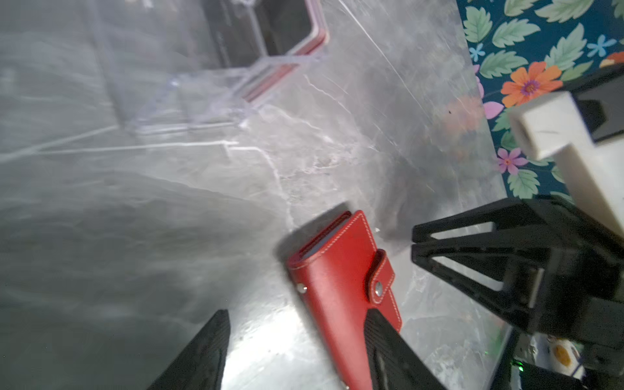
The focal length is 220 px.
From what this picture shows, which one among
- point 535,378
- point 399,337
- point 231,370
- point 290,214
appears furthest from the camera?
point 535,378

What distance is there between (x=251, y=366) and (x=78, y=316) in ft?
0.288

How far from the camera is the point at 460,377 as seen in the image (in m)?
0.259

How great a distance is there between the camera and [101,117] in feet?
0.359

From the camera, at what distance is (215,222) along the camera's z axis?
13.1cm

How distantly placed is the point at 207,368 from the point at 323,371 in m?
0.113

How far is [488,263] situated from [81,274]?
0.784 feet

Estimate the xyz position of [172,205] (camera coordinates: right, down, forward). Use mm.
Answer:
(-71, 5, 120)

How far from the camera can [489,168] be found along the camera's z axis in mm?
447

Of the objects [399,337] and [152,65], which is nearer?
[399,337]

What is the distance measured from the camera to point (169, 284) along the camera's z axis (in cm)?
11.3

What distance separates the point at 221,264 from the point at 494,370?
16.59 inches

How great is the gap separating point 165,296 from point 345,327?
0.111 metres

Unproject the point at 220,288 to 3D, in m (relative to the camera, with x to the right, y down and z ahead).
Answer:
(-0.047, 0.050, 0.126)

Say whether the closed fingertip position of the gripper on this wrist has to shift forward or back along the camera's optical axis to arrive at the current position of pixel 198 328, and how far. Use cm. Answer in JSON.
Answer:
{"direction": "forward", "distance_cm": 2.3}

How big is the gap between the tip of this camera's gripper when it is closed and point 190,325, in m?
0.063

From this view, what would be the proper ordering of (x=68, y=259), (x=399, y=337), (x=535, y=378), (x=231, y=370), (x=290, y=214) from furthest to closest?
(x=535, y=378) → (x=290, y=214) → (x=231, y=370) → (x=68, y=259) → (x=399, y=337)

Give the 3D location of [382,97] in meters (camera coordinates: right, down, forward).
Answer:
(0.096, -0.110, 0.259)

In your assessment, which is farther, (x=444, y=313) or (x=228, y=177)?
(x=444, y=313)

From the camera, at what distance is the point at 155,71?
124 mm

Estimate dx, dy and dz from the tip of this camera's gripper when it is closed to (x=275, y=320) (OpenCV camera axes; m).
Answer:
(-0.016, 0.024, 0.047)

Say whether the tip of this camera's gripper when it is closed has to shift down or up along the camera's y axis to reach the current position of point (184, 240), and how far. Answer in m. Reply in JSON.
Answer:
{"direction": "up", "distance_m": 0.028}

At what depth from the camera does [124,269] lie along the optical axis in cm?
10.5

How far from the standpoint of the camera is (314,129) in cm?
18.9

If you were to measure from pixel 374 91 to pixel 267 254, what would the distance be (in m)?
0.212

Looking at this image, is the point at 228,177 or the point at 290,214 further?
the point at 290,214

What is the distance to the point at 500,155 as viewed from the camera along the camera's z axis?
52.0cm
